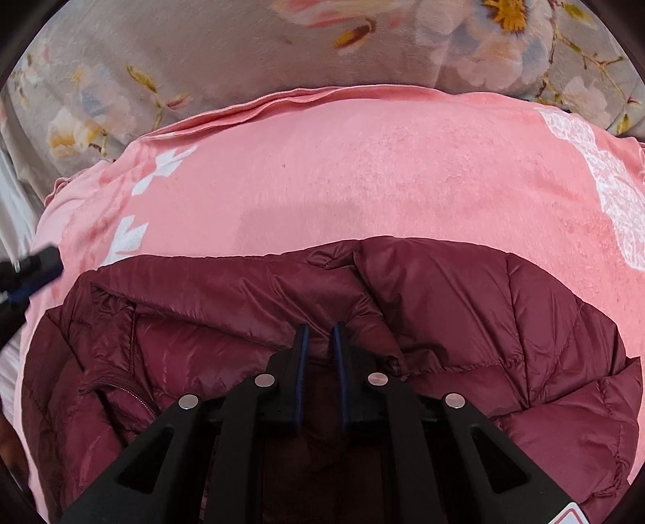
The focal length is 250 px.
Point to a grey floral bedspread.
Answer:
[210, 44]

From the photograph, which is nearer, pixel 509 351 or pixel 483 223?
pixel 509 351

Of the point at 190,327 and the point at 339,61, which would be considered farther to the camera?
the point at 339,61

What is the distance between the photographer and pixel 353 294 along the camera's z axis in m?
0.112

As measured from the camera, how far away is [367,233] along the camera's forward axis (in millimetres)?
150

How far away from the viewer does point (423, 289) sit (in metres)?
0.101

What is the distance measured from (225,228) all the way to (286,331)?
115 millimetres

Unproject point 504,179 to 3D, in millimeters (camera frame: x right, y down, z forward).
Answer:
(135, -68, 142)

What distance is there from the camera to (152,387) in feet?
0.382

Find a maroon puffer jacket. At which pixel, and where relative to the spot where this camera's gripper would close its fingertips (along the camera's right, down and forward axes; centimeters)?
(463,315), offset (5.7, -1.8, -3.7)

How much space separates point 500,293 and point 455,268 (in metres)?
0.026

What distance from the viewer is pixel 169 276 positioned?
140 millimetres

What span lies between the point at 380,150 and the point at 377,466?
200 millimetres

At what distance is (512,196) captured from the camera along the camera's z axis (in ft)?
0.441

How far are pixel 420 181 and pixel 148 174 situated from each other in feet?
1.185

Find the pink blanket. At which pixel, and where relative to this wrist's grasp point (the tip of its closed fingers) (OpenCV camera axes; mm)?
(363,177), offset (27, -103, 41)

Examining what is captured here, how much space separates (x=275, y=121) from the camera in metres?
0.261

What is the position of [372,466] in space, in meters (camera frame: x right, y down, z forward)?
(0.018, 0.074, 0.071)

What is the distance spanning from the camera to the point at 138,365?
0.120 metres

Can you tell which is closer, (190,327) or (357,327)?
(357,327)
